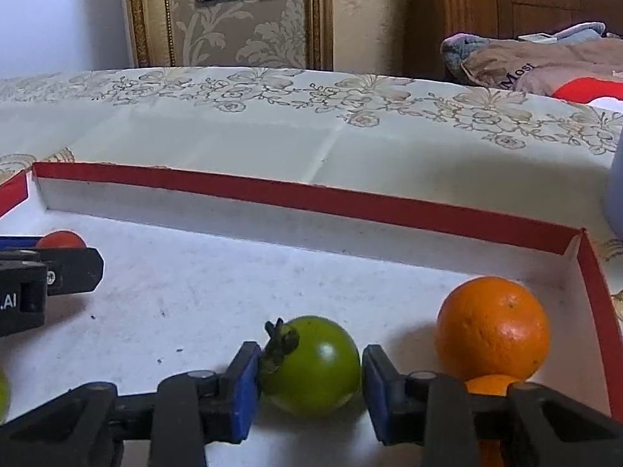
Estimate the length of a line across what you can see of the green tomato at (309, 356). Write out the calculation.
Physical span: about 3.0 cm
Endpoints: (309, 315), (309, 416)
Span in pixels = 416 - 315 = 101 px
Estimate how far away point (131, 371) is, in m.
0.18
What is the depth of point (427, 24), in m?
0.99
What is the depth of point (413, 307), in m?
0.20
